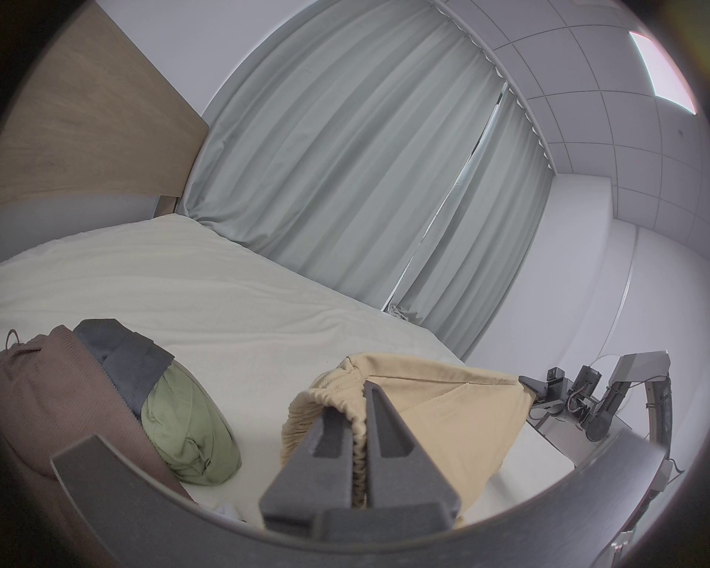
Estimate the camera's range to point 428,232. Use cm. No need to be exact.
Approximately 128 centimetres.

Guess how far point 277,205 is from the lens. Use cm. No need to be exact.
Approximately 91 centimetres.

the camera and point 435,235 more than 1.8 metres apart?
No.

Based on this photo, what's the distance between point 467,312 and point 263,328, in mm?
Approximately 1804 millimetres.

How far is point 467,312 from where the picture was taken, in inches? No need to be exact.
Approximately 66 inches.

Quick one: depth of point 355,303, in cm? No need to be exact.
Approximately 117 centimetres.

